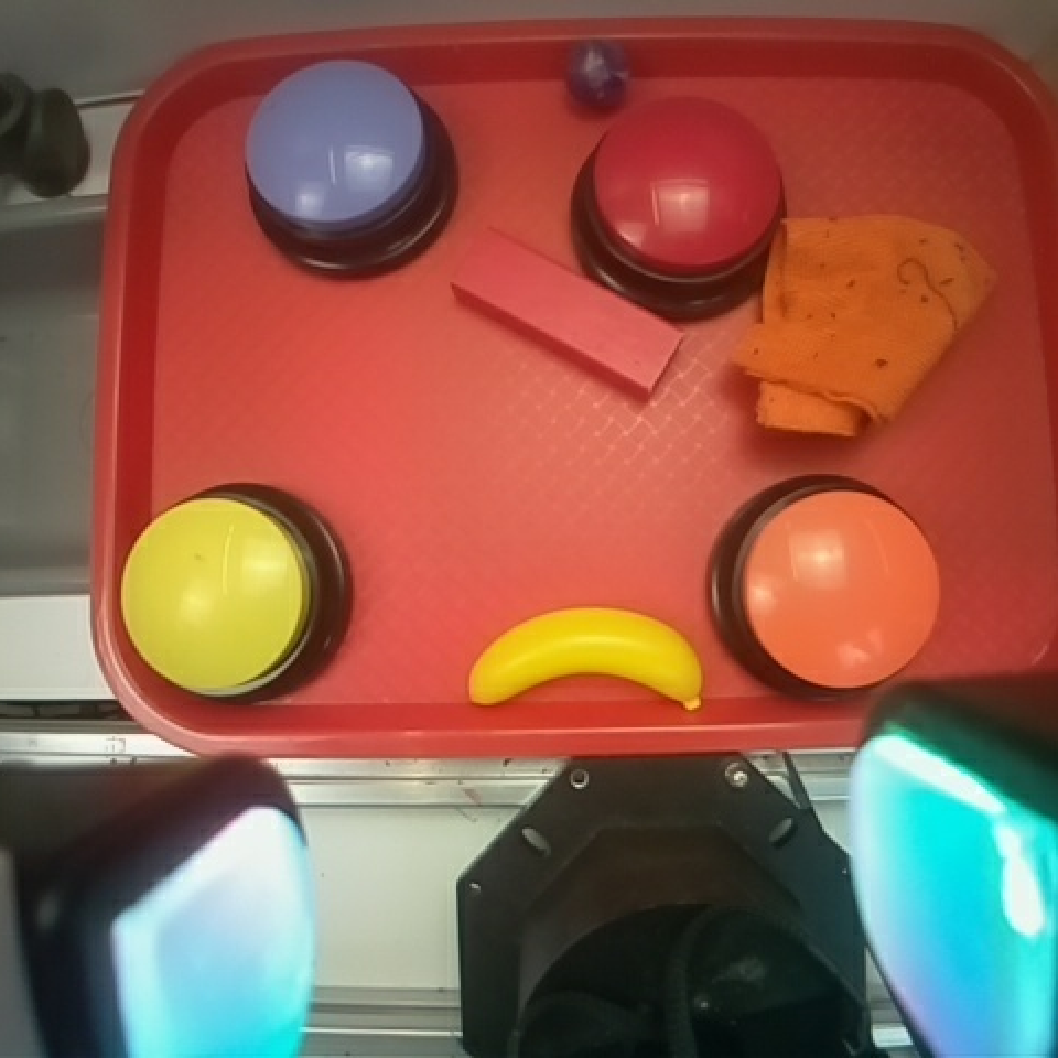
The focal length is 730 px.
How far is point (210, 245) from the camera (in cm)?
32.0
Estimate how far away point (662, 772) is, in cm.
28.4
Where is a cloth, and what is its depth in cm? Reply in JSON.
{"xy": [867, 322], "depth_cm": 28.4}
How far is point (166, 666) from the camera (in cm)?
26.8
